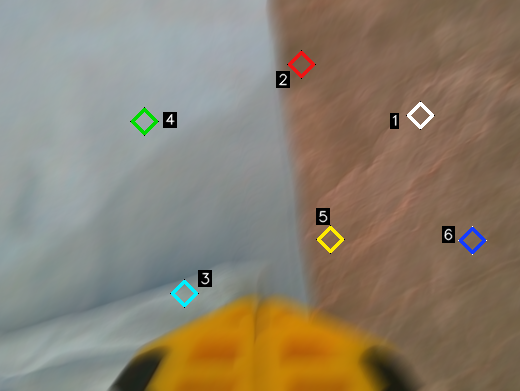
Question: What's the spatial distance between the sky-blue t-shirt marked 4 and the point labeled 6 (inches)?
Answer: 5.6

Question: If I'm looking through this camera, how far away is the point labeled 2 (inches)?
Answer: 5.0

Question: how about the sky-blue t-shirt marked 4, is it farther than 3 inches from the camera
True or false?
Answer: True.

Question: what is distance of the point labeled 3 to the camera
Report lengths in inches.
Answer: 4.7

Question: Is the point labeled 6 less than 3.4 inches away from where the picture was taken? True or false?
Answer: False.

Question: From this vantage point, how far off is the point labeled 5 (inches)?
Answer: 5.1

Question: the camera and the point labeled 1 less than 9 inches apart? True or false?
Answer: True.

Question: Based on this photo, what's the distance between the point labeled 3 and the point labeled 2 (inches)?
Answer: 3.9

